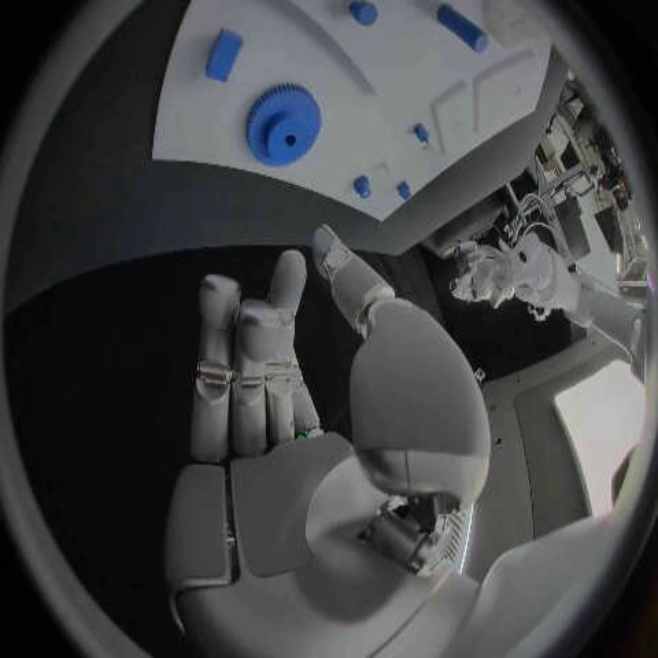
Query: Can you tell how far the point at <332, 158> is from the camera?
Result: about 170 millimeters
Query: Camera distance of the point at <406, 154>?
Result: about 196 millimeters
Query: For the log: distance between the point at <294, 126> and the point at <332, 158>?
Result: about 79 millimeters
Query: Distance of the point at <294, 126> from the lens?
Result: about 103 millimeters
